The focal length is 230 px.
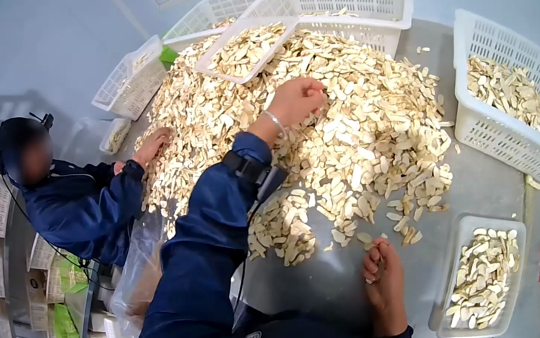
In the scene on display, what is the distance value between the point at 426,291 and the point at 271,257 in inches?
14.16

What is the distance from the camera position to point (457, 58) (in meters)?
0.31

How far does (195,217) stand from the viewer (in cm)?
31.6

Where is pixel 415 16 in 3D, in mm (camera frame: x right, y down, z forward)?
(562, -609, 609)

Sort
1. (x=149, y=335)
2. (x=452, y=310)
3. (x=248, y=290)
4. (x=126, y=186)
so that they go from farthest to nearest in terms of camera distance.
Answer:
(x=126, y=186) > (x=248, y=290) > (x=452, y=310) > (x=149, y=335)

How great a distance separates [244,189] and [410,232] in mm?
349

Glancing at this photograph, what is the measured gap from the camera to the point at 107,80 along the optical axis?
4.076ft

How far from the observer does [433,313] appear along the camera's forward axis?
12.04 inches

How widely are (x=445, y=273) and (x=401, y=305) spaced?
0.15 metres

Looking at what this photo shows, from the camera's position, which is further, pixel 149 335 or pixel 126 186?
pixel 126 186

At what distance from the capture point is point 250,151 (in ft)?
1.16

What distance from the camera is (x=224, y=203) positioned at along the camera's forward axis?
338mm

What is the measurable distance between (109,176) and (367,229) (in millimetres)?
1046

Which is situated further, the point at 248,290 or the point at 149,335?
the point at 248,290

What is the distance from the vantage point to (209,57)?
58.2 centimetres

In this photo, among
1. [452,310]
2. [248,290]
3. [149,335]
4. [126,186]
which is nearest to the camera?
[149,335]

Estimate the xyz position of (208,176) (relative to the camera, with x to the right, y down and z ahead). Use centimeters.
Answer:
(-9.5, 1.2, 34.4)

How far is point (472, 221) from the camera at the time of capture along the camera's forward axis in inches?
12.66

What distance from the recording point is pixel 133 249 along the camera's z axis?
74.1 centimetres

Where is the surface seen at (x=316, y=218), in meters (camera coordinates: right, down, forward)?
(0.102, 0.111, 0.493)

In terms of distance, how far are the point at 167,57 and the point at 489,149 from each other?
4.760ft

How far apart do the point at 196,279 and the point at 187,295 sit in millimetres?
25
